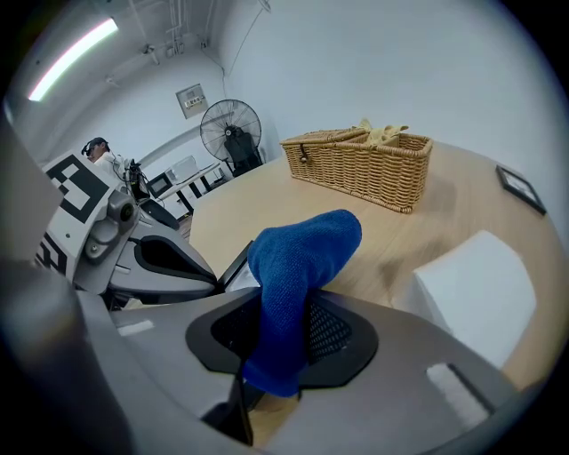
Depth comparison of the surface at (254,124) and the surface at (214,257): the farther is the surface at (254,124).
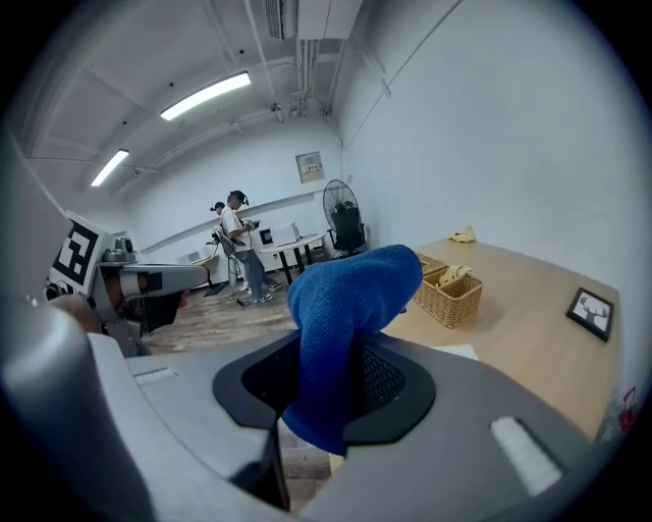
Depth comparison of the surface at (271,185) and the surface at (466,227): the farther is the surface at (271,185).
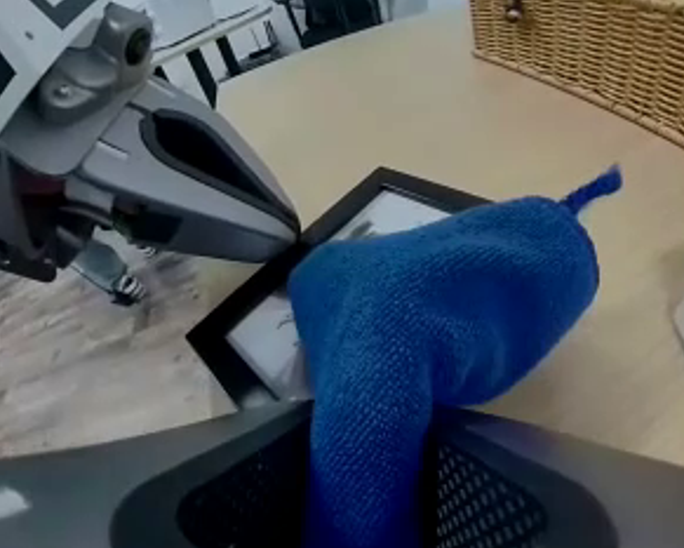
Depth comparison of the surface at (508,219) and the surface at (290,194): the farther is the surface at (290,194).
